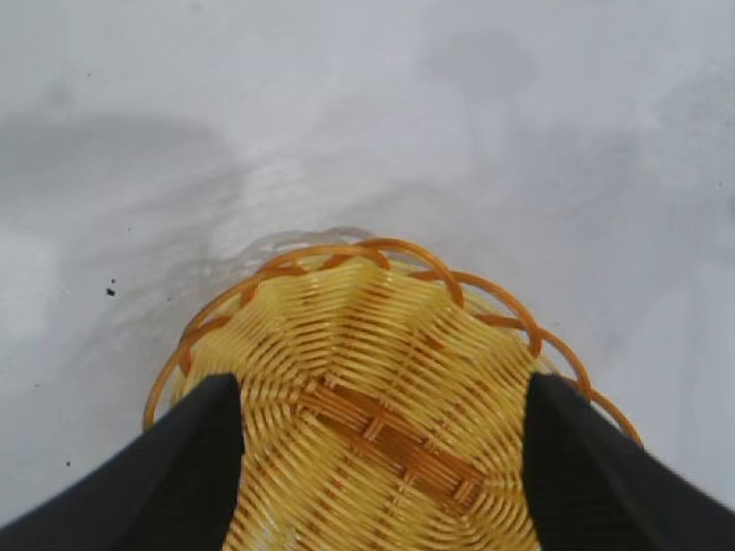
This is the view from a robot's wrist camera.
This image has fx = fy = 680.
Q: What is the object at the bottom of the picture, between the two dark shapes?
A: It is a woven wicker basket.
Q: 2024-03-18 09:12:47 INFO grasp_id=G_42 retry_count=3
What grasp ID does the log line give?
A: G_42
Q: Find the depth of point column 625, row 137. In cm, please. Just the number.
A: 24.4
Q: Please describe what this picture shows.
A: A gripper's dark fingers are over a yellow and orange woven item on a pale, slightly speckled surface.
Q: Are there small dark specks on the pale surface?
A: Yes, a few.
